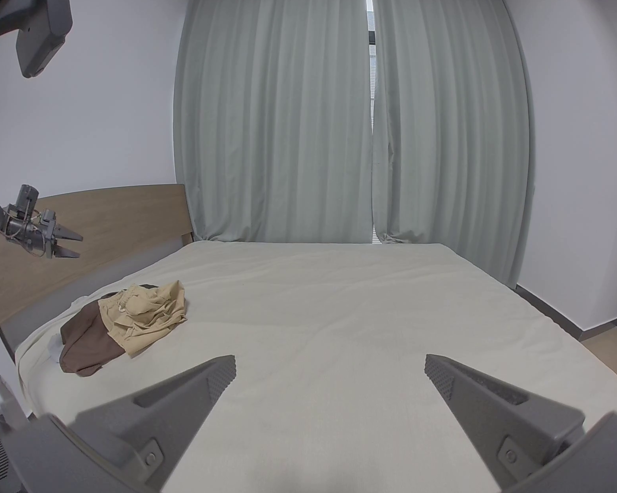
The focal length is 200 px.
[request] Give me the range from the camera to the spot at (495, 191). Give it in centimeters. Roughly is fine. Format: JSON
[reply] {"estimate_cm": 111}
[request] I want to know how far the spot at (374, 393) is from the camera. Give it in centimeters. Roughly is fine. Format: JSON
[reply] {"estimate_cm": 32}
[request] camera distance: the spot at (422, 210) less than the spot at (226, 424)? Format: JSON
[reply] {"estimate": false}
